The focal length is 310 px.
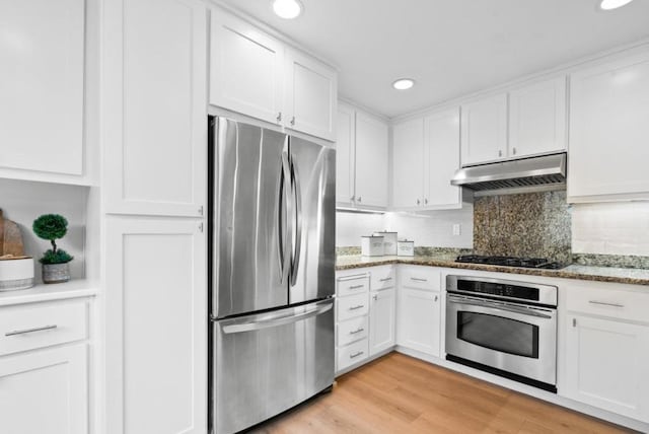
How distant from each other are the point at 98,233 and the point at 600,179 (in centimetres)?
321

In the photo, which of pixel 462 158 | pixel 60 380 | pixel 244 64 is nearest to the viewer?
pixel 60 380

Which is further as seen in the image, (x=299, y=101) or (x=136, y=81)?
(x=299, y=101)

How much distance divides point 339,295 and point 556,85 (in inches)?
93.9

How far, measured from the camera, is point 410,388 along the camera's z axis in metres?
2.42

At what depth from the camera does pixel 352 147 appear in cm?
313

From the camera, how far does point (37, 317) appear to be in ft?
4.29

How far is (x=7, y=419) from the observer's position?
1.23 meters

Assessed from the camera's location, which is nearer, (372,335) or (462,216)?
(372,335)

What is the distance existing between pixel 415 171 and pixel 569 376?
6.96ft

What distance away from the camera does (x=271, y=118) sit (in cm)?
201

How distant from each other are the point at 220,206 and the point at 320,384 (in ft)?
4.74

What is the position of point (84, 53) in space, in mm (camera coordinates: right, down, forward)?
(-1170, -799, 1535)

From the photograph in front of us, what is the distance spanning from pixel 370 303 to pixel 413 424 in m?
0.97

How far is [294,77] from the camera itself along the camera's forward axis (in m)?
2.17

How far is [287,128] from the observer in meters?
2.12

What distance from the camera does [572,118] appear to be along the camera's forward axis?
2.41 metres

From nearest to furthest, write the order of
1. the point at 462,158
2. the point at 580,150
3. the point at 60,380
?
the point at 60,380, the point at 580,150, the point at 462,158

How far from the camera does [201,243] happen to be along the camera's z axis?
1.69m

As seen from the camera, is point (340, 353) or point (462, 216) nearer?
point (340, 353)

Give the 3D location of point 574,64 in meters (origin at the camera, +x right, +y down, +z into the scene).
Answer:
(1.89, -1.16, 2.38)

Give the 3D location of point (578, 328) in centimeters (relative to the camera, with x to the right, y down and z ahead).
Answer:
(170, 75, 211)

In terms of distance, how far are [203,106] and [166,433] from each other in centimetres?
168
